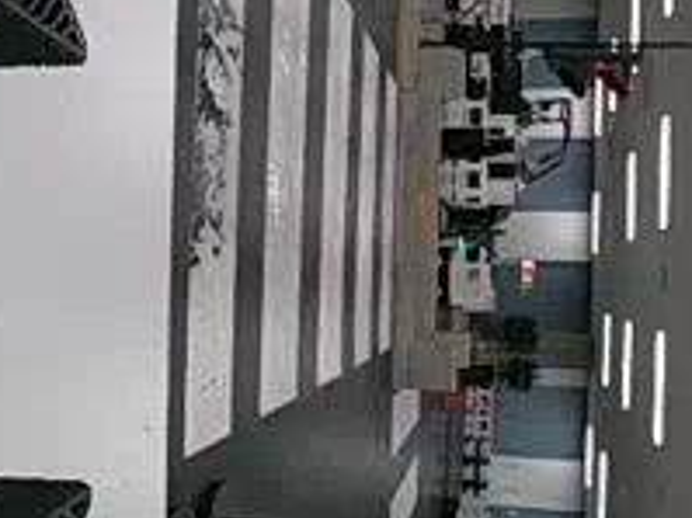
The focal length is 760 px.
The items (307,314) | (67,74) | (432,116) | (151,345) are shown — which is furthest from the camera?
(432,116)

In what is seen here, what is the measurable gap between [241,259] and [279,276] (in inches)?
20.45

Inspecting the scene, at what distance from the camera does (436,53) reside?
261.58 inches

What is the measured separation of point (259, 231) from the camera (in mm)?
3105

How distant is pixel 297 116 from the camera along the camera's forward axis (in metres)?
3.59

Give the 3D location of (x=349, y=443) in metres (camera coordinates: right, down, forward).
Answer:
(0.024, 1.203, 4.909)

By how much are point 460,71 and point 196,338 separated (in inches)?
192.52

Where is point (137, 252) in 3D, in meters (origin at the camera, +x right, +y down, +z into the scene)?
(-0.152, -0.005, 0.556)

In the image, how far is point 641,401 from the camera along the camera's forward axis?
9.18 m

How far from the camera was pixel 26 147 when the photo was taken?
1.416ft

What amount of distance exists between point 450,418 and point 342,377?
8.47 m

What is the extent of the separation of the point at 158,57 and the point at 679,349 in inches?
300.08

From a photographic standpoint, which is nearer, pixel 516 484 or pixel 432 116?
pixel 432 116

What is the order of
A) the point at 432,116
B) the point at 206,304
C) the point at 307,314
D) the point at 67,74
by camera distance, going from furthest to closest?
the point at 432,116
the point at 307,314
the point at 206,304
the point at 67,74

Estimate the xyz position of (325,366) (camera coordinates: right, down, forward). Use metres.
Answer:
(-0.115, 0.603, 4.219)

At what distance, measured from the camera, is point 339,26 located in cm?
437.5

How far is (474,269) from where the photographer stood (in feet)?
30.22

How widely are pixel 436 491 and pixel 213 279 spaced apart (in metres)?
9.20

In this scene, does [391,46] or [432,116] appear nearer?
[391,46]

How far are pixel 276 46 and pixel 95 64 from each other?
286.0cm

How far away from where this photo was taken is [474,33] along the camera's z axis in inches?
321.90

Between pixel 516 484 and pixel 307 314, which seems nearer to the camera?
pixel 307 314

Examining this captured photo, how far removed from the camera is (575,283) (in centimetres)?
1289.2
